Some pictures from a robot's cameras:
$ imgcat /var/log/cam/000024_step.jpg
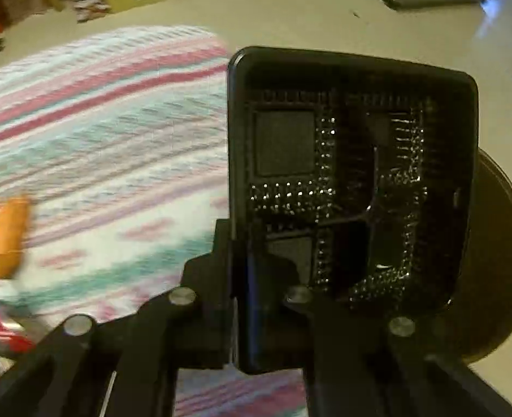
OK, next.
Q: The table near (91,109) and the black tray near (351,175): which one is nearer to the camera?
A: The black tray, I think.
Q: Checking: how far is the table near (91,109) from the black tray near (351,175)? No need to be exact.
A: ~23 centimeters
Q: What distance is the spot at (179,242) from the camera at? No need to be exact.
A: 22 centimeters or so.
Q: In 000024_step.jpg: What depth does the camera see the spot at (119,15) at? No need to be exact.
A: The spot at (119,15) sits about 76 centimeters away.
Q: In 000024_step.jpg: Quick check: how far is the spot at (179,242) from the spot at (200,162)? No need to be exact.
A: About 6 centimeters, straight-line.
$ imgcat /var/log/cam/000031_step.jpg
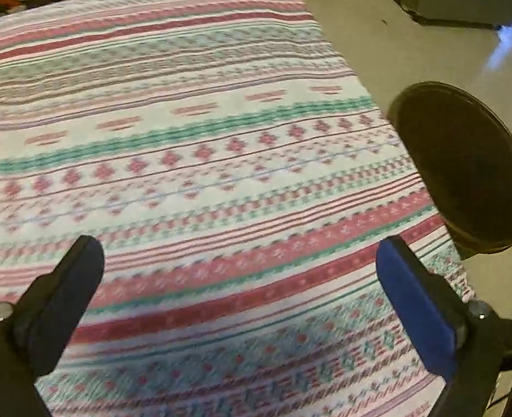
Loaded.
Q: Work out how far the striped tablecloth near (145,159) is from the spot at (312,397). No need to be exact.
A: Looks like 22 centimeters.
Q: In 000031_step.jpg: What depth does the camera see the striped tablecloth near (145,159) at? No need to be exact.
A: 26 centimeters, roughly.
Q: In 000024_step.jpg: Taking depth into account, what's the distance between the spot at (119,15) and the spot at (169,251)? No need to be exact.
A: 84 centimeters or so.
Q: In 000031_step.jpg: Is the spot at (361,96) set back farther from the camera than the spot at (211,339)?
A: yes
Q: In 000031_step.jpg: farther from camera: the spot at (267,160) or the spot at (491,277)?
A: It's the spot at (491,277).
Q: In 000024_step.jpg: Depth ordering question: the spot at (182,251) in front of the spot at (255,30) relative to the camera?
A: yes
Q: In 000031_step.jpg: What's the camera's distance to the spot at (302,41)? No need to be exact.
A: About 36 centimeters.
